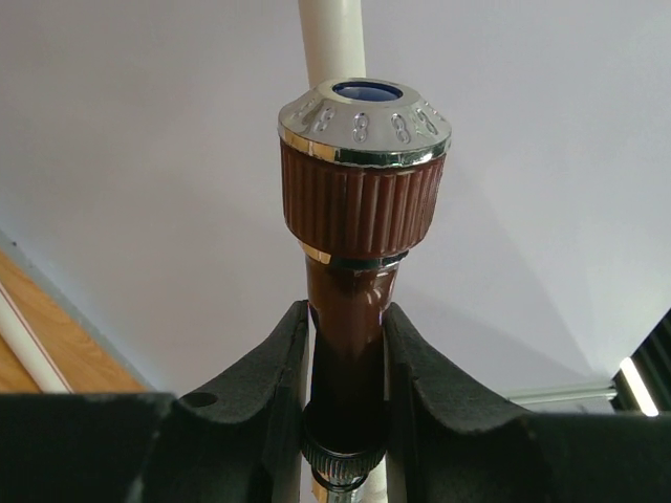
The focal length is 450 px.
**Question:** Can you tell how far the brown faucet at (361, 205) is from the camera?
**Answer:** 9.6 centimetres

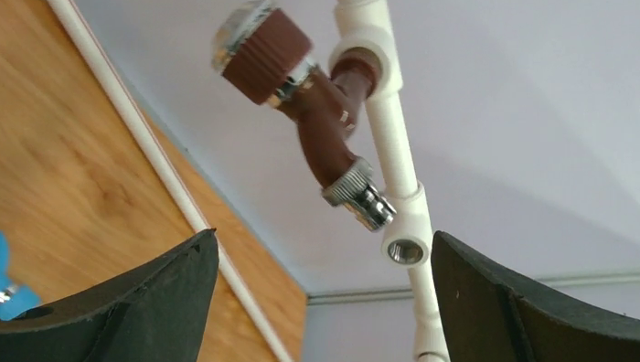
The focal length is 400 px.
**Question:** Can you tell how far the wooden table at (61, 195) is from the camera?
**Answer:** 45.2 centimetres

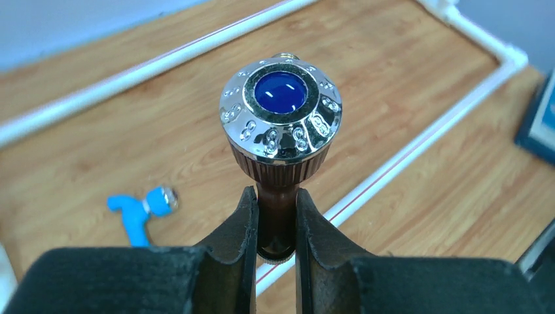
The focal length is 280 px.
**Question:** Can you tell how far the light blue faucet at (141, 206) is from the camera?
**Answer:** 35.4 centimetres

